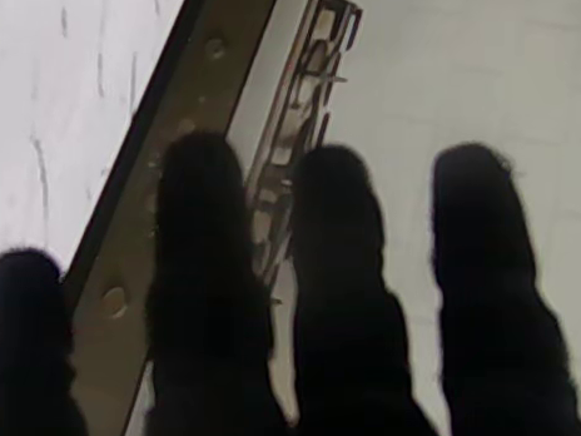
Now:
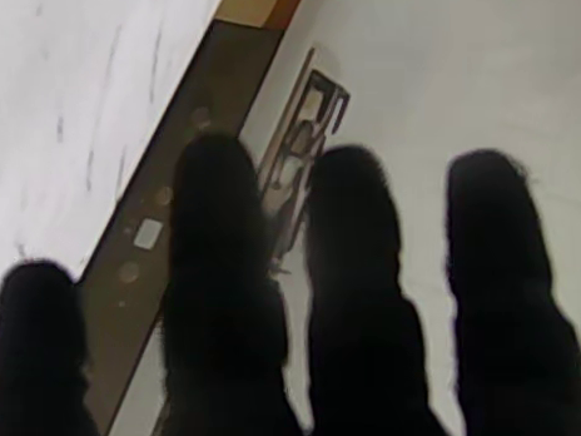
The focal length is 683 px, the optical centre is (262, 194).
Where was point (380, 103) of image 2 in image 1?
[394, 15]
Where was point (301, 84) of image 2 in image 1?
[311, 5]
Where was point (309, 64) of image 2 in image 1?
out of view
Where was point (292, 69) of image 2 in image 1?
out of view
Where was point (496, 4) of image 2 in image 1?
out of view
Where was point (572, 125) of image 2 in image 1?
out of view
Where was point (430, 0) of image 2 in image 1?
out of view
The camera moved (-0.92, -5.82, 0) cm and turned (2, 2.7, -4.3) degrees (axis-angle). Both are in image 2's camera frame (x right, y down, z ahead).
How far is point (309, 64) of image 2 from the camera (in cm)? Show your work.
In image 1: out of view, so can't triangulate
Depth: about 70.5 cm
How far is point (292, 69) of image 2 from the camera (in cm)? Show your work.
In image 1: out of view, so can't triangulate
Depth: about 70.2 cm
